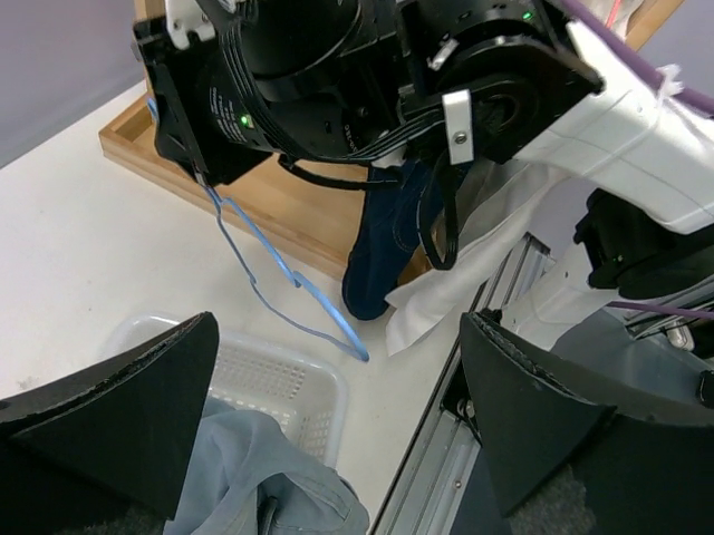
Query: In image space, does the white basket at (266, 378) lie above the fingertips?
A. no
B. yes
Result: A
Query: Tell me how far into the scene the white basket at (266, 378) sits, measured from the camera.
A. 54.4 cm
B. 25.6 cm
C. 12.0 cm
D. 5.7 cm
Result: A
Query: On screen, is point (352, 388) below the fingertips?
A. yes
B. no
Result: A
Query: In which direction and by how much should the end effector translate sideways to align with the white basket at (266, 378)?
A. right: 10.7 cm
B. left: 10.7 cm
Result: B
